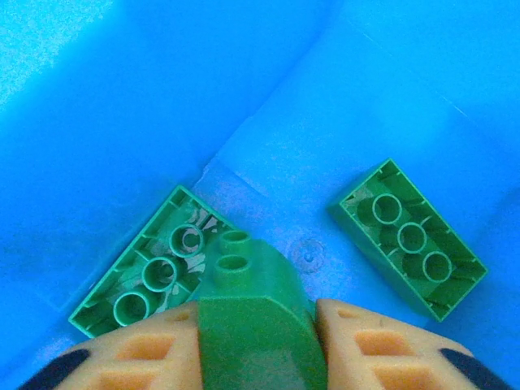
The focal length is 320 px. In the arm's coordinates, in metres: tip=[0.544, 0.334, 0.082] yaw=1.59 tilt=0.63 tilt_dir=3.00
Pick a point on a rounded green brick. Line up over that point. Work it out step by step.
Rounded green brick: at (256, 326)
Spot straight below the gripper: (264, 315)
Offset right in the picture ≈ -0.004 m
Offset up in the picture ≈ 0.001 m
Picture right, in the arm's axes = (cos(yaw), sin(yaw)) = (cos(1.59), sin(1.59)) = (-0.019, 1.000)
Picture up, in the arm's axes = (-sin(yaw), cos(yaw)) = (-1.000, -0.019)
Move = offset right · picture right + offset up · picture up = -0.004 · (-0.019, 1.000) + 0.001 · (-1.000, -0.019) = (-0.001, -0.004) m
New position = tip + move = (0.544, 0.334) + (-0.001, -0.004) = (0.543, 0.330) m
Length of the move = √((-0.001)² + (-0.004)²) = 0.004 m
Lined up to begin with (within 0.02 m)? 0.004 < 0.02, so yes
